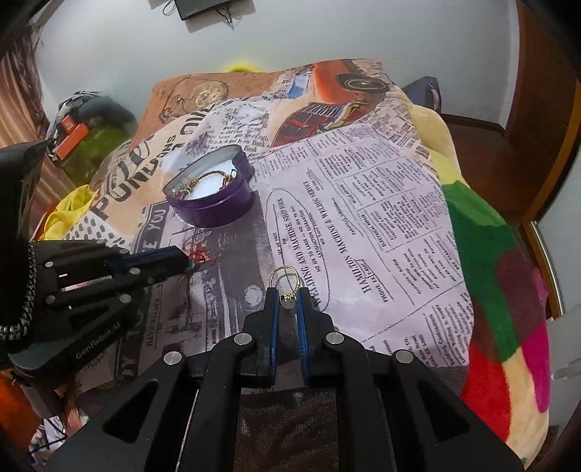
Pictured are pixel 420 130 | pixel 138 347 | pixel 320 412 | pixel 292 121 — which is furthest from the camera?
pixel 420 130

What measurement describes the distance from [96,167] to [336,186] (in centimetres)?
142.7

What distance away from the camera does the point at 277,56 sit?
3.269ft

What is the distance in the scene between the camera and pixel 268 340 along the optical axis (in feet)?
0.260

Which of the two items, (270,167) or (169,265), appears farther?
(270,167)

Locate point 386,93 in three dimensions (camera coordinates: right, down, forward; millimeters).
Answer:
(240, -340, 397)

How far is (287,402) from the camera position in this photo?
9.3 cm

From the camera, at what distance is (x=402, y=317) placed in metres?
0.105

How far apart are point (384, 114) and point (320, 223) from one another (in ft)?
0.836

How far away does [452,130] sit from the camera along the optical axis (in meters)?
1.138

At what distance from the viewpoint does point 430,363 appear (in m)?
0.085

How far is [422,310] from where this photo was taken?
0.340 feet

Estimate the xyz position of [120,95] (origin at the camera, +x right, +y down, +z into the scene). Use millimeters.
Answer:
(-1213, -1076, 1072)

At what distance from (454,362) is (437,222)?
109 millimetres

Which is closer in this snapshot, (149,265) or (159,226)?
(149,265)

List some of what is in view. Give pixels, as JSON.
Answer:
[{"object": "gold ring-shaped earring", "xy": [285, 277]}]

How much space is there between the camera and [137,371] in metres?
0.111

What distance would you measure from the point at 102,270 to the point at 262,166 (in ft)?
0.649
